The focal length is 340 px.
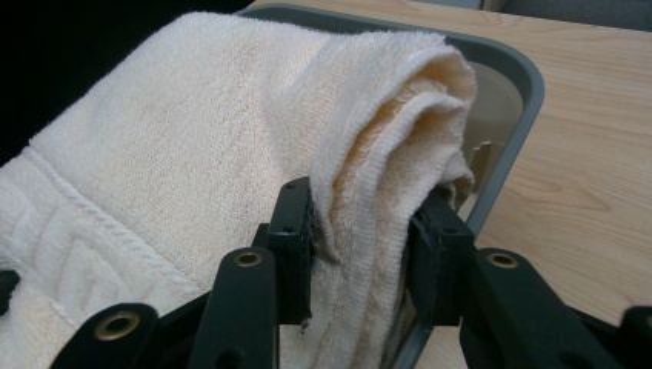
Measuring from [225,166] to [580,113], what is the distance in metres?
0.251

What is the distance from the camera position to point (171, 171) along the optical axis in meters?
0.116

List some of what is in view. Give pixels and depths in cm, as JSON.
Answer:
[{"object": "bin", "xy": [508, 69], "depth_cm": 14.9}]

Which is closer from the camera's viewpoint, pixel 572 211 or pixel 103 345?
pixel 103 345

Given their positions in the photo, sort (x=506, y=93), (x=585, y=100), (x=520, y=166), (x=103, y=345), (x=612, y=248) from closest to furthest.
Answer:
(x=103, y=345) → (x=506, y=93) → (x=612, y=248) → (x=520, y=166) → (x=585, y=100)

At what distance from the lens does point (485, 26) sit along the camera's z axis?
31.5cm

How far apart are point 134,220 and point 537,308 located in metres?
0.117

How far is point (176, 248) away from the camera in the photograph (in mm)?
98

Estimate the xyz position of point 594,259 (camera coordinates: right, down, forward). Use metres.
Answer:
(0.141, 0.039, 0.174)

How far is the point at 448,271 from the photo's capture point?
7.3cm

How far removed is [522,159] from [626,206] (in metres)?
0.059

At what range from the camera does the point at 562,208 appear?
0.194 meters

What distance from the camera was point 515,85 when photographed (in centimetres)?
14.8

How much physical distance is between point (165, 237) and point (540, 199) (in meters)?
0.204

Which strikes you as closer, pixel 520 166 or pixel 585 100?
pixel 520 166

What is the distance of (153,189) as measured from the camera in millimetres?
116

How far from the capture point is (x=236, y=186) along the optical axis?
99mm

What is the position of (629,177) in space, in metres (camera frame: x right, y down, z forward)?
(0.181, -0.004, 0.198)
